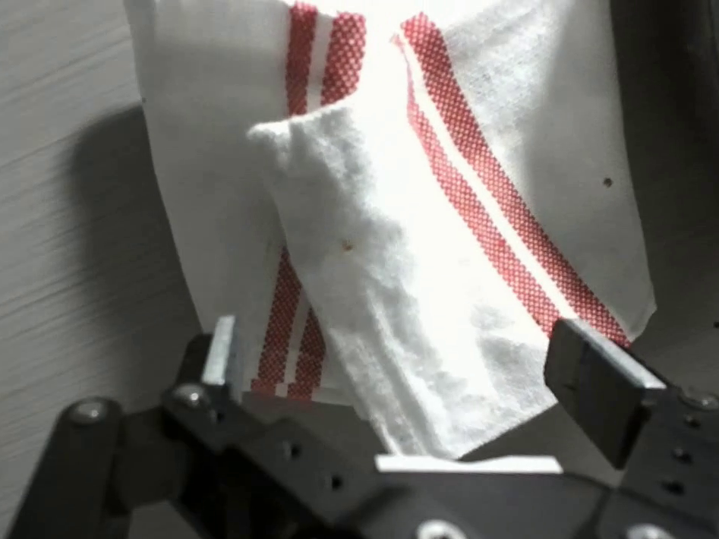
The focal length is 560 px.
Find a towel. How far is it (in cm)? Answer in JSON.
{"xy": [387, 139], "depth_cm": 16.4}
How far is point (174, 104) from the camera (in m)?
0.190
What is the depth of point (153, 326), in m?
0.237
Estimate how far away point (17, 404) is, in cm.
24.4
